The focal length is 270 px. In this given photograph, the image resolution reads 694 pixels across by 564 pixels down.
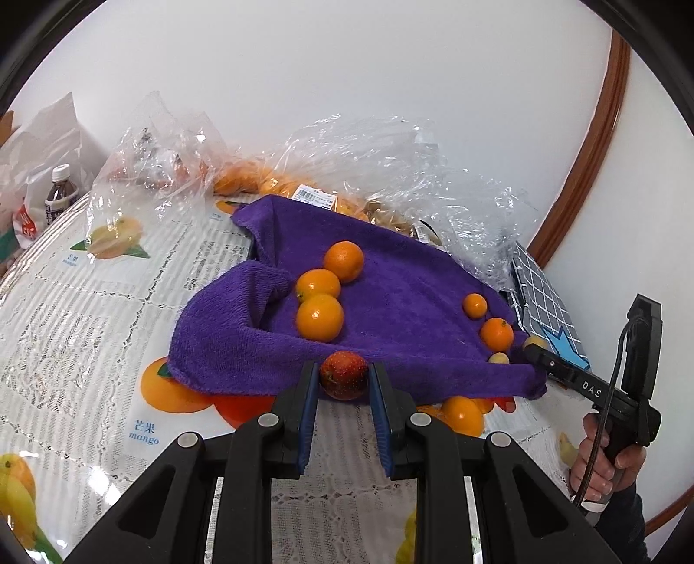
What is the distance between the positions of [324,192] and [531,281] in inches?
16.88

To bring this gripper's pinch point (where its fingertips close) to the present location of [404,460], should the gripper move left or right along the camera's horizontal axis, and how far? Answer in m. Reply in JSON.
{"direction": "right", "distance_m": 0.018}

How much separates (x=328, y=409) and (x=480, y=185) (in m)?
0.365

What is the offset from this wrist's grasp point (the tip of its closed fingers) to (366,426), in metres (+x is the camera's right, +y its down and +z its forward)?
(0.015, 0.047, 0.029)

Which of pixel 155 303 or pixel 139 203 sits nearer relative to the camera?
pixel 155 303

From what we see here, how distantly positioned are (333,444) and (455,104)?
1.837 feet

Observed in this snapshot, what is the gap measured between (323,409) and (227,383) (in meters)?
0.061

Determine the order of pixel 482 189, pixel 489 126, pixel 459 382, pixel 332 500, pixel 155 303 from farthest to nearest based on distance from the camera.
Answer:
1. pixel 489 126
2. pixel 482 189
3. pixel 459 382
4. pixel 155 303
5. pixel 332 500

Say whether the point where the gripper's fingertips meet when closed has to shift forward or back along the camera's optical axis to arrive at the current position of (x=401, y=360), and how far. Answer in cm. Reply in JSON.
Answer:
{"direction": "forward", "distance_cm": 3.3}

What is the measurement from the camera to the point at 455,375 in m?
0.182

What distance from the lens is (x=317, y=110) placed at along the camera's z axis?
0.361 m

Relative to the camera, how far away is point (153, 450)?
0.092 meters

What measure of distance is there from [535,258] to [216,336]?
2.648 feet

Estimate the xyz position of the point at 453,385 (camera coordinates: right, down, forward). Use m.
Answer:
(0.086, 0.065, 0.188)

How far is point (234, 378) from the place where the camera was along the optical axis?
13.6 cm

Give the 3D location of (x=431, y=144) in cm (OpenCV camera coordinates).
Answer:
(16.8, -29.9, 42.6)

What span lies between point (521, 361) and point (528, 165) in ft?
1.698

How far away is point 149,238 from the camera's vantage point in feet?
0.658

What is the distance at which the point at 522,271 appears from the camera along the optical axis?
0.418 meters

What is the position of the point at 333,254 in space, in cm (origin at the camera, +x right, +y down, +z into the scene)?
(-0.9, -4.1, 23.8)

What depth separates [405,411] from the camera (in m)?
0.084

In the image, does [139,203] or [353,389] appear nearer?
[353,389]

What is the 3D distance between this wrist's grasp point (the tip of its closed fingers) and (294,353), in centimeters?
2.9

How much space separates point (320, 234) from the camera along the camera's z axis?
1.001ft

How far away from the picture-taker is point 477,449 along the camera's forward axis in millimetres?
65

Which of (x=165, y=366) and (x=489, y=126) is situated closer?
(x=165, y=366)

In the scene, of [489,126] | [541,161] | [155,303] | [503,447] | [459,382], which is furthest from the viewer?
[541,161]
